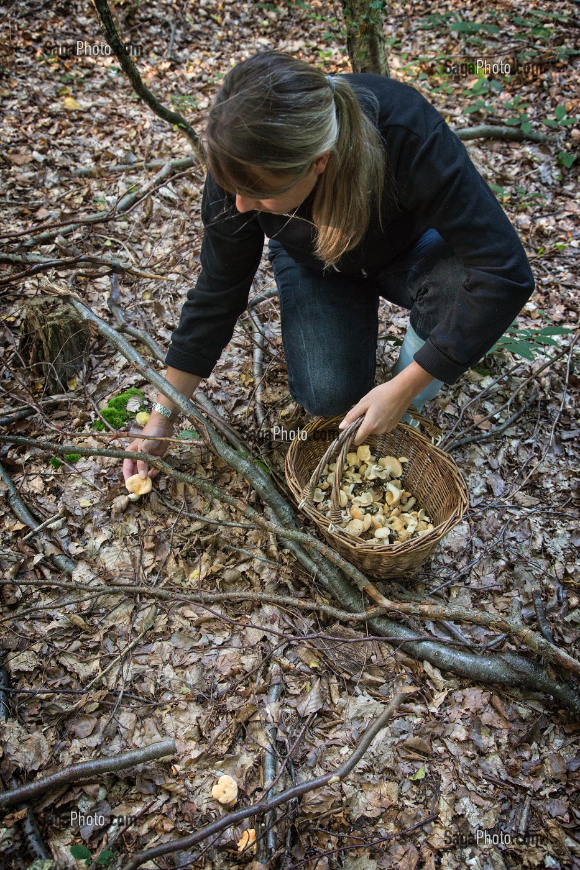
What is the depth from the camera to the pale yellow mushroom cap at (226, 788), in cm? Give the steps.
Edge pixels: (224, 774), (224, 804)
Real size across the line of sight ≈ 9.9 cm
Size in pixels = 804 − 774 = 30 px
Focal length ≈ 520 px
Depth = focal length × real size ÷ size in pixels = 520 × 9.9 ÷ 30 = 171.6 cm
